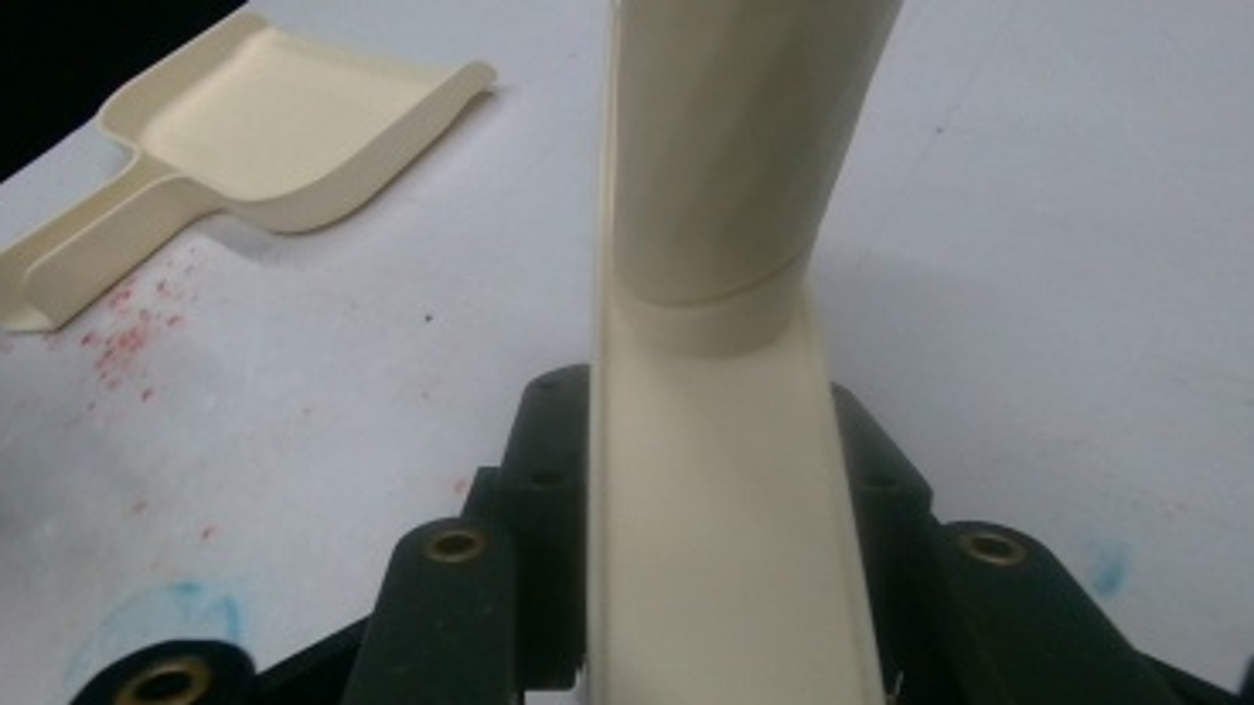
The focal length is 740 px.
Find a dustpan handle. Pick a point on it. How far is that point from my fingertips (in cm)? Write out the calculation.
Where the fingertips would meet: at (680, 451), depth: about 11.2 cm
Dustpan handle: at (28, 291), depth: about 25.8 cm
Ahead = object depth - fingertip depth = 25.8 - 11.2 = 14.6 cm
Right of the fingertips: about -21.7 cm
Down from the fingertips: about -4.8 cm
Distance = sqrt(ahead^2 + right^2 + down^2) = sqrt(14.6^2 + (-21.7)^2 + (-4.8)^2) = 26.6 cm
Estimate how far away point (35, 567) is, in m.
0.205
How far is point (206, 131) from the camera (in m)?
0.331
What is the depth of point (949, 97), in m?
0.227
